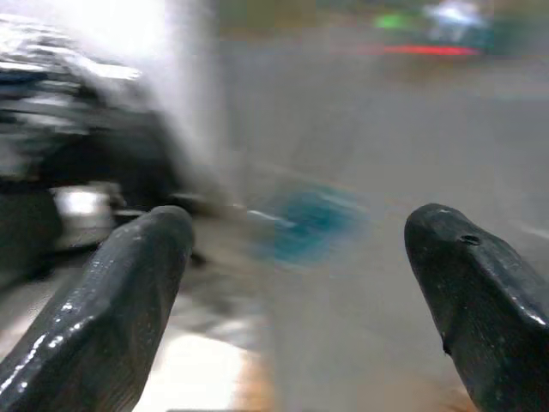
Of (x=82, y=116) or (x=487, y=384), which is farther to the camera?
(x=82, y=116)

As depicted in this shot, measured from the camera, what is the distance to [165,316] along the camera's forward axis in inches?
3.22

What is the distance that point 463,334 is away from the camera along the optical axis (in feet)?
0.240

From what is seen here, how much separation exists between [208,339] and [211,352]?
0.040 metres

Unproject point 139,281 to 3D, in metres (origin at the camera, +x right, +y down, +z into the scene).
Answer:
(-0.026, 0.014, 0.066)

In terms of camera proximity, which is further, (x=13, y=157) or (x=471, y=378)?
(x=13, y=157)

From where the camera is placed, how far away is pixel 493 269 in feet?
0.213

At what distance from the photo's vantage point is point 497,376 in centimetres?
6.4

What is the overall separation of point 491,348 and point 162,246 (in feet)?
0.227

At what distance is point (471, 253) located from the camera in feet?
0.230

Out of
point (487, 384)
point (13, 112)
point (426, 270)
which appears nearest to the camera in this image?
point (487, 384)

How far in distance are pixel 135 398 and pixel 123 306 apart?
2.3 cm

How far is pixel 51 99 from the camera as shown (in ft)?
2.692

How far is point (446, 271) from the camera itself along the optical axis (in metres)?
0.079

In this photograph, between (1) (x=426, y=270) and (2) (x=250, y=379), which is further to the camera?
(2) (x=250, y=379)

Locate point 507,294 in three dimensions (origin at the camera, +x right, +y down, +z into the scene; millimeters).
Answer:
(41, 16, 60)

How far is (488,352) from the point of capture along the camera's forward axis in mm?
66

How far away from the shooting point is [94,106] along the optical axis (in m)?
0.855

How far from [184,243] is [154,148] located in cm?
84.9

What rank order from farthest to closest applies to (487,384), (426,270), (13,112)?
(13,112) > (426,270) > (487,384)

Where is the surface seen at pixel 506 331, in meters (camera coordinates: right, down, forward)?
(0.041, 0.022, 0.061)

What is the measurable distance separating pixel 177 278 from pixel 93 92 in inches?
38.00
